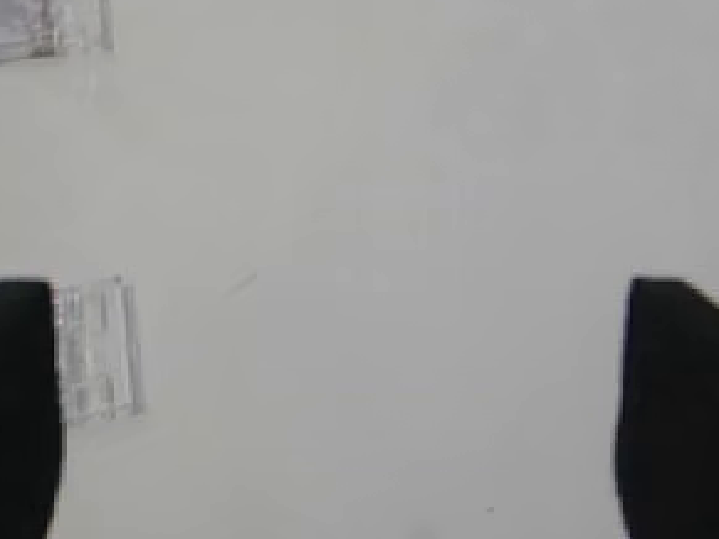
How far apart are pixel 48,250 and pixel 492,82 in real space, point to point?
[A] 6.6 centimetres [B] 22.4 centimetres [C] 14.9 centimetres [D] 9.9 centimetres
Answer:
[C] 14.9 centimetres
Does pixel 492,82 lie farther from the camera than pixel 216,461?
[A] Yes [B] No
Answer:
[A] Yes
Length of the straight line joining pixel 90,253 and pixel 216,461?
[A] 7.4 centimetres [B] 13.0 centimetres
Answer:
[A] 7.4 centimetres
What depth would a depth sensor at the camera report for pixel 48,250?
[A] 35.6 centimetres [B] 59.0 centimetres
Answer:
[A] 35.6 centimetres
